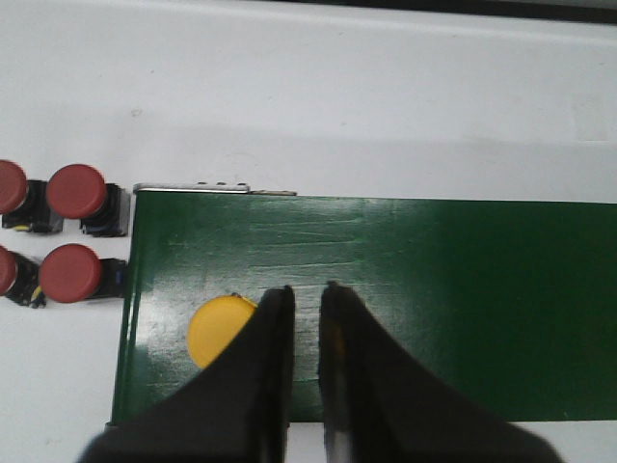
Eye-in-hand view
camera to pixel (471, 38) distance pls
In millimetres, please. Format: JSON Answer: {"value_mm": 450}
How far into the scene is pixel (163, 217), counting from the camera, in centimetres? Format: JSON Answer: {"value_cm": 31.7}
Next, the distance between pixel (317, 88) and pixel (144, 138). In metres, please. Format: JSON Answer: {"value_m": 0.157}
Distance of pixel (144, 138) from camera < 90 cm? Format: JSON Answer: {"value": true}
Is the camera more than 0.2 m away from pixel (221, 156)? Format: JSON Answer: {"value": true}
